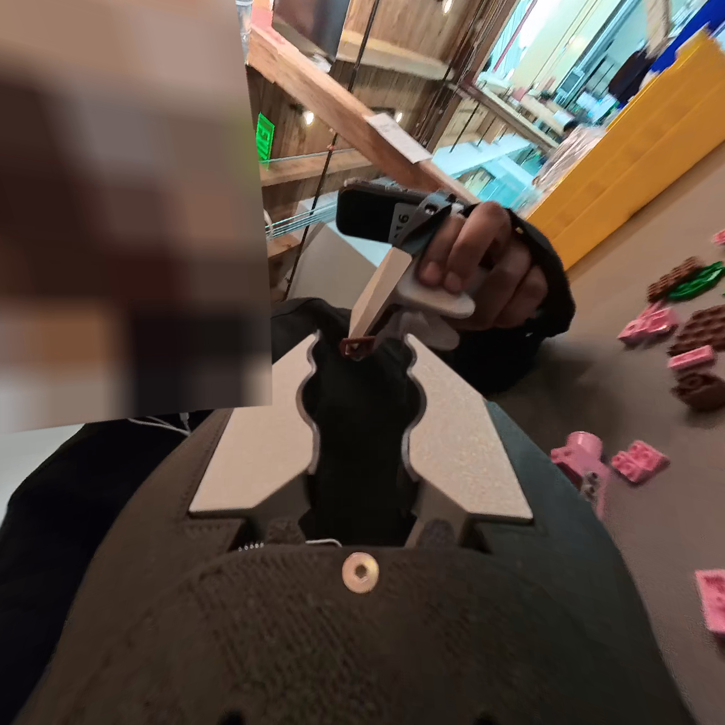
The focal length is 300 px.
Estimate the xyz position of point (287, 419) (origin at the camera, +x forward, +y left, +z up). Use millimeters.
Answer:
(85, 21, -16)

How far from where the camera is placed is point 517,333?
0.31m

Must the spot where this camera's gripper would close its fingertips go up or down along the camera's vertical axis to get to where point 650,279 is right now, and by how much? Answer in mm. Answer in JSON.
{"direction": "up", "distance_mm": 55}

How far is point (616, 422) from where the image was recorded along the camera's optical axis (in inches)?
6.69

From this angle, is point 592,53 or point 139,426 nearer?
point 139,426

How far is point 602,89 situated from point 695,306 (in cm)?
668.2

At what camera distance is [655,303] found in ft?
0.72

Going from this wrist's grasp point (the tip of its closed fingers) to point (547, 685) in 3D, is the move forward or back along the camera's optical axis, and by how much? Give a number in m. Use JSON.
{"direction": "back", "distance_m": 0.113}

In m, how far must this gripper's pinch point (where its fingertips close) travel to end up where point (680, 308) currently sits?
0.21

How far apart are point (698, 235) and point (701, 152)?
21.3 cm

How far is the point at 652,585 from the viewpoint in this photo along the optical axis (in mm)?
104

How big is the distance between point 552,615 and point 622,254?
43.3 cm

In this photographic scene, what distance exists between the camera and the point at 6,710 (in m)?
0.17

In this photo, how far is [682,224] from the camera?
0.909 ft

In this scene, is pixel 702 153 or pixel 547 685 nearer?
pixel 547 685

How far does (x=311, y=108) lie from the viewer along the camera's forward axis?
1.98 m

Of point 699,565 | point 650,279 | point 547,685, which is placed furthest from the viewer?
point 650,279

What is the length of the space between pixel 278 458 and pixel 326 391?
0.989ft

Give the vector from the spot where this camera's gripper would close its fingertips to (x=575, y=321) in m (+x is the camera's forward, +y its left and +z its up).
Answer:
(0.168, -0.224, 0.029)

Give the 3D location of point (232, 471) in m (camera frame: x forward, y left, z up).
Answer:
(0.070, 0.030, -0.025)

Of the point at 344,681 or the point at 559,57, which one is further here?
the point at 559,57

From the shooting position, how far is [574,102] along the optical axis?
4780mm

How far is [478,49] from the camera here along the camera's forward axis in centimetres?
467.2

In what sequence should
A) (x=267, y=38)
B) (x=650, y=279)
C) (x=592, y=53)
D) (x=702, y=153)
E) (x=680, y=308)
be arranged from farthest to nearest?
(x=592, y=53) → (x=267, y=38) → (x=702, y=153) → (x=650, y=279) → (x=680, y=308)

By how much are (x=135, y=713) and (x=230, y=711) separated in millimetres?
11

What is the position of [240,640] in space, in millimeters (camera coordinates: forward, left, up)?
(43, 17, -39)
